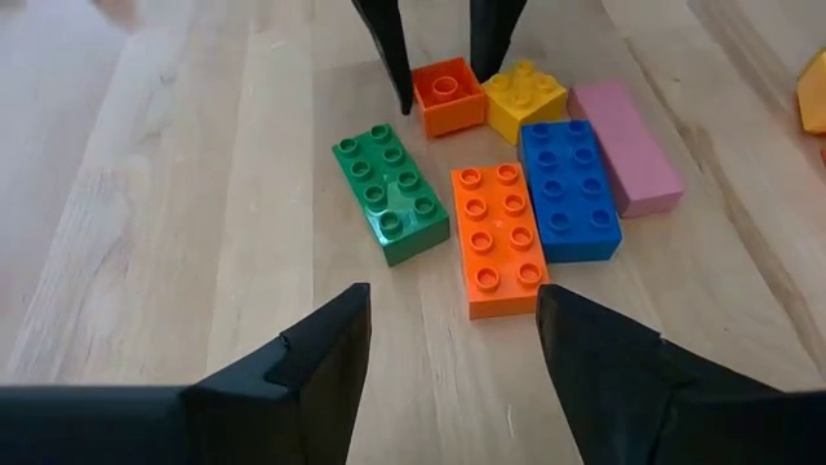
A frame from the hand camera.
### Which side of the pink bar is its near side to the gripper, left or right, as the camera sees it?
left

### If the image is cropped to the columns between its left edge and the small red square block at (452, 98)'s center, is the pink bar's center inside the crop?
no

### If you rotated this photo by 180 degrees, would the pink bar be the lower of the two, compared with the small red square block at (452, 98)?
no

